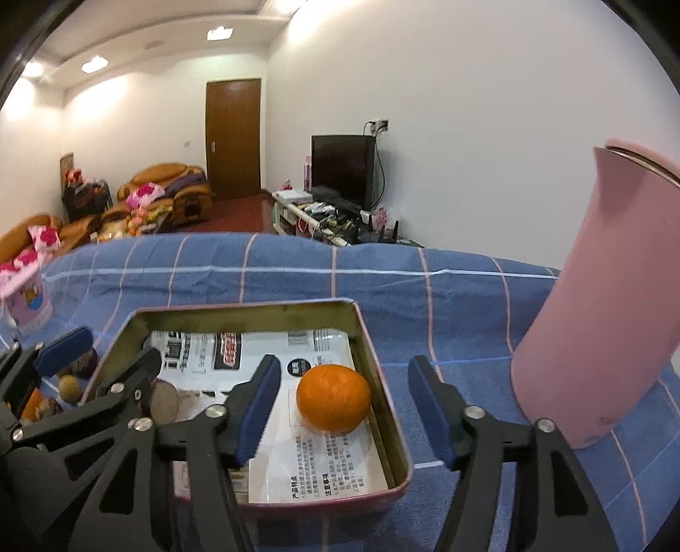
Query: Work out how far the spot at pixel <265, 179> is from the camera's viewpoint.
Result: 153.2 inches
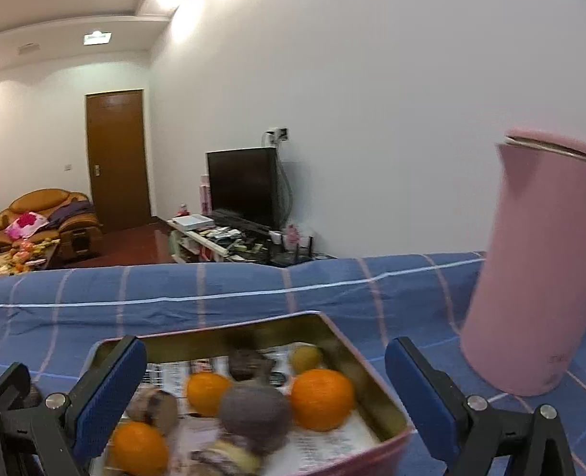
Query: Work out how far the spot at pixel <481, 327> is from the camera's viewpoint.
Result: 8.9 inches
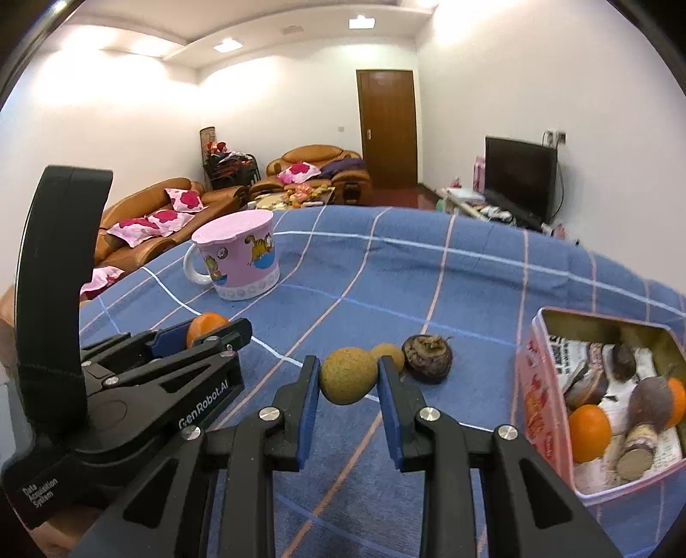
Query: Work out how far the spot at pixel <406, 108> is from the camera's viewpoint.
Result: 129.5 inches
